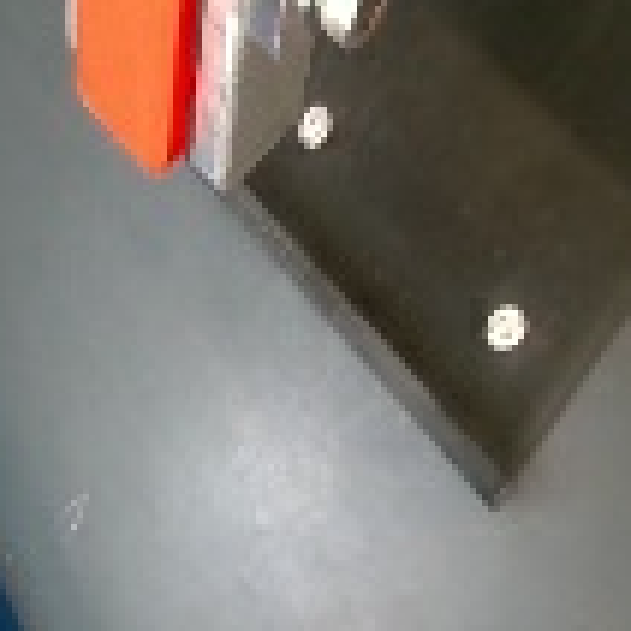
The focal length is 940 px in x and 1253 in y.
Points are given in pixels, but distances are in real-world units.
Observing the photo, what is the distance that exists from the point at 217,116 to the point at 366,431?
193mm

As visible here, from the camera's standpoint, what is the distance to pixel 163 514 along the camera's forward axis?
0.320 m

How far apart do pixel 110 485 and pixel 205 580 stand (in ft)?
0.137

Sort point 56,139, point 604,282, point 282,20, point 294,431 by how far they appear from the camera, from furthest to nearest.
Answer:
point 56,139 > point 294,431 > point 604,282 > point 282,20

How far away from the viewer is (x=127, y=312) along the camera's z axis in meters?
0.328

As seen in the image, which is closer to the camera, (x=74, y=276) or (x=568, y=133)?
(x=568, y=133)

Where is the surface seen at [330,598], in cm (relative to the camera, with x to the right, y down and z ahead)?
(0.4, 6.7, 30.8)

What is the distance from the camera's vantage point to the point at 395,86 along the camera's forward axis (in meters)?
0.310

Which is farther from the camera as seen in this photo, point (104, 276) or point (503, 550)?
point (104, 276)

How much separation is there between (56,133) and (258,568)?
0.140 meters

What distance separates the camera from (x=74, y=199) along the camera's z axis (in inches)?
13.21

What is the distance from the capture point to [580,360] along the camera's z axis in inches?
11.56

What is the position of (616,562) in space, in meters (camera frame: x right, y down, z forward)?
(0.084, 0.053, 0.294)

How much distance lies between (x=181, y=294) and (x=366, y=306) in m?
0.065

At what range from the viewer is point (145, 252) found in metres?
0.329

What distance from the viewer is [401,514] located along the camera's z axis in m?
0.306

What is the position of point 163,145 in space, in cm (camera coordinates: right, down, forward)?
(-2.2, -1.8, 13.4)

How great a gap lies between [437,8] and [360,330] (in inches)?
3.83

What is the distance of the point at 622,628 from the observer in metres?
0.293

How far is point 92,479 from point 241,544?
56 mm

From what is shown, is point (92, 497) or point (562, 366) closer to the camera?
point (562, 366)

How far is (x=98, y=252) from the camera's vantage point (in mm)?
332

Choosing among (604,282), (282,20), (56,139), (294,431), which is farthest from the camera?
(56,139)
